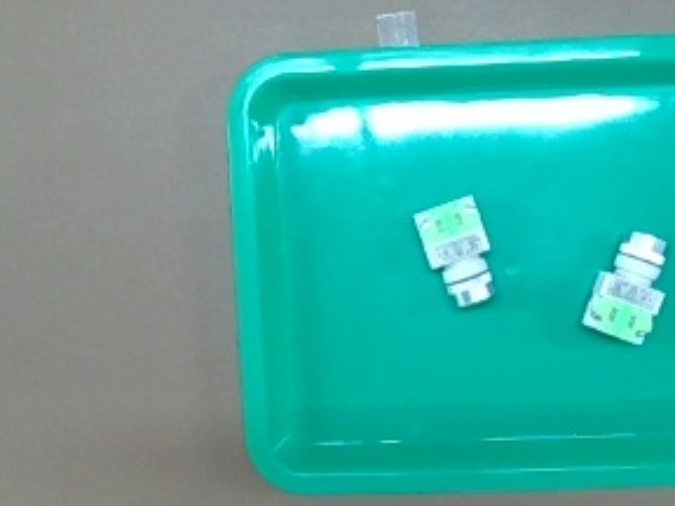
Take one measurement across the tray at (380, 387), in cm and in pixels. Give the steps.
Physical size: about 26.5 cm
Edge pixels: (511, 44), (528, 488)
Size in pixels = sqrt((528 - 511)^2 + (488 - 44)^2) = 444 px
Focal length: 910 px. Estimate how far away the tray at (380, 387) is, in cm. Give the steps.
Distance from the camera = focal length * physical size / size in pixels = 910 * 26.5 / 444 = 54.3 cm
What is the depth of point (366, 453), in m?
0.575
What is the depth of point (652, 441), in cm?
56.9
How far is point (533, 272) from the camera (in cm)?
56.7
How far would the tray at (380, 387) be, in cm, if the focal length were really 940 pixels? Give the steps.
Distance from the camera = focal length * physical size / size in pixels = 940 * 26.5 / 444 = 56.1 cm
